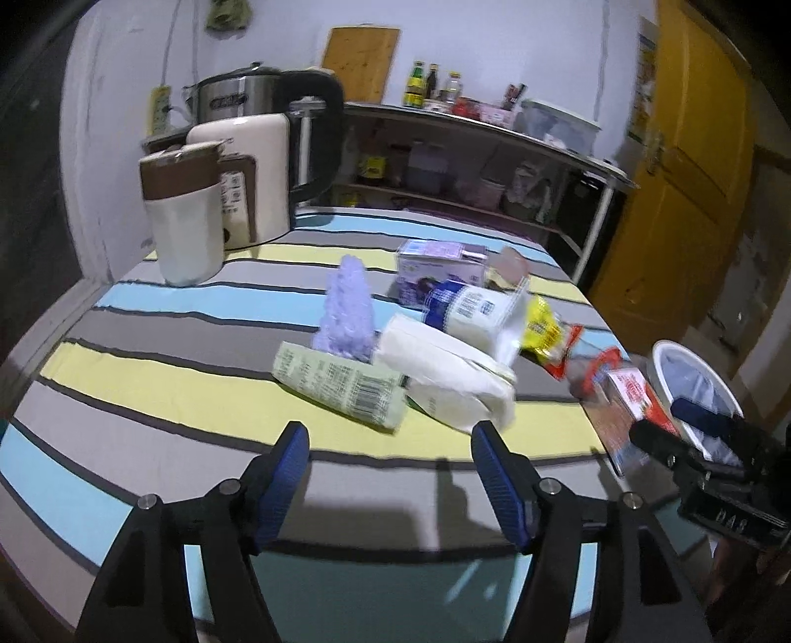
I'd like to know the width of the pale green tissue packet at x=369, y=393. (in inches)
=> 1.2 inches.
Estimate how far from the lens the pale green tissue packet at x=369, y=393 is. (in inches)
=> 6.4 inches.
